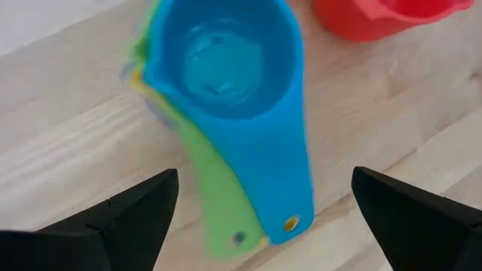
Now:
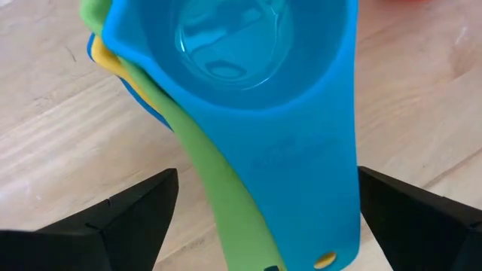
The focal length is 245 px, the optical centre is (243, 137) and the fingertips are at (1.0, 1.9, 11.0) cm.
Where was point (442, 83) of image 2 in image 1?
[380, 102]
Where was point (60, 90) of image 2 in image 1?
[88, 101]
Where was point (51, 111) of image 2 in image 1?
[80, 117]
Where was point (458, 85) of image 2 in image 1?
[392, 104]
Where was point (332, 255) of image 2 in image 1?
[296, 219]
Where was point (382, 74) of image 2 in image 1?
[335, 94]
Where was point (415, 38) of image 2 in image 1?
[360, 68]
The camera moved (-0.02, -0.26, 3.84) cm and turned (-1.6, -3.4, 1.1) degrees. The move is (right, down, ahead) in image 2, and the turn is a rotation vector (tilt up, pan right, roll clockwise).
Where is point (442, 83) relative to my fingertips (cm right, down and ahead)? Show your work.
Same point in image 1: (380, 102)
Lens distortion: small
With the camera's turn undone = (380, 102) rotated by (1.6, 3.4, -1.1) degrees = (400, 91)
Disparity in x = 400 - 442 = -42 px
Pixels from centre = 400 - 243 = 157 px
Depth = (focal length * move right - pixels from centre * move ahead) / disparity = (245 * (-0.02) - 157 * 3.84) / (-42) = (-4.9 - 602.88) / (-42) = -607.78 / (-42) = 14.5 cm
Right of the camera: about 12.0 cm
Down from the camera: about -3.2 cm
From the fingertips = (right, down, depth) - fingertips = (12.0, -3.2, 14.5) - (1.0, 1.9, 11.0) = (11.0, -5.1, 3.5) cm
Between the fingers? no
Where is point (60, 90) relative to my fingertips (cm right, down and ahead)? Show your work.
Same point in image 1: (88, 101)
Lens distortion: small
With the camera's turn undone = (88, 101) rotated by (1.6, 3.4, -1.1) degrees = (106, 98)
Disparity in x = 106 - 60 = 46 px
Pixels from centre = 106 - 243 = -137 px
Depth = (focal length * move right - pixels from centre * move ahead) / disparity = (245 * (-0.02) - (-137) * 3.84) / 46 = (-4.9 - (-526.08)) / 46 = 521.18 / 46 = 11.3 cm
Right of the camera: about -8.6 cm
Down from the camera: about -2.2 cm
From the fingertips = (right, down, depth) - fingertips = (-8.6, -2.2, 11.3) - (1.0, 1.9, 11.0) = (-9.6, -4.1, 0.3) cm
Between the fingers? no
